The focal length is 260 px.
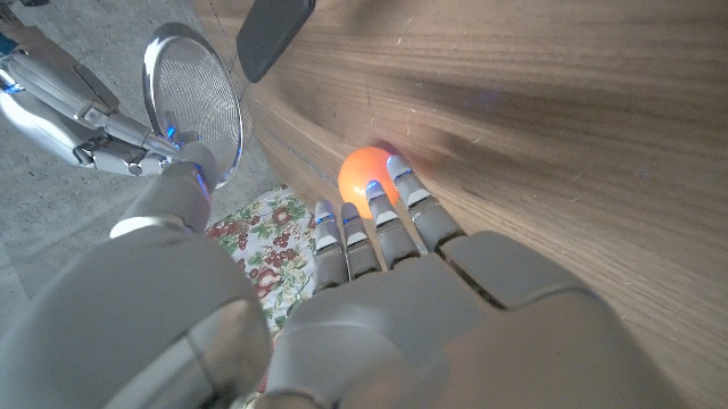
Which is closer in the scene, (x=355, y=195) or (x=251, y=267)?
(x=355, y=195)

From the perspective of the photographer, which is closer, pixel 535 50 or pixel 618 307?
pixel 535 50

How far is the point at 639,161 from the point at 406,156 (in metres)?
0.175

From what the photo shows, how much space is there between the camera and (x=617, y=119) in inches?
4.85

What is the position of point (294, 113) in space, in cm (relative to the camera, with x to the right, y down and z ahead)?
(-12.5, -17.3, 49.3)

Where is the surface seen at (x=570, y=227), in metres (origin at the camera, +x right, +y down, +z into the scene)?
(0.141, 0.011, 0.169)

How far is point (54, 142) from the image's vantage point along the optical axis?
0.249m

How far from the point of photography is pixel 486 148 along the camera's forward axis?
190mm

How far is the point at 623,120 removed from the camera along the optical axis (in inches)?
4.78

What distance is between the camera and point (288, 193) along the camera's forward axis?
99.8 centimetres

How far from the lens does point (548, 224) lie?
180mm

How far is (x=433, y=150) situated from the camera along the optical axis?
9.27 inches

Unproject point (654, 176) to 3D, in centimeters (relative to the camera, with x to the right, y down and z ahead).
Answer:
(14.3, -1.5, 12.3)

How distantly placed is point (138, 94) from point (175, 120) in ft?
2.066

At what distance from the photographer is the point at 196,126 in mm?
307

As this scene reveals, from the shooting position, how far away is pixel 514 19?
135 millimetres

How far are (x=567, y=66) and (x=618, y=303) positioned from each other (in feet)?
0.482

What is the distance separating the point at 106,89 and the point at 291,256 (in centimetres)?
53.9

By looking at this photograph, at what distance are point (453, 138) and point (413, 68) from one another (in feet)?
0.199

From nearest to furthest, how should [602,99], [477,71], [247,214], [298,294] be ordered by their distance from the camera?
[602,99] → [477,71] → [298,294] → [247,214]

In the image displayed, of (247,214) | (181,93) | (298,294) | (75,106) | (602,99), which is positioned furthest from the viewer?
(247,214)

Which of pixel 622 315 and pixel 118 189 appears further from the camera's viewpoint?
pixel 118 189

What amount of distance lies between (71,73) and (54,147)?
78 mm
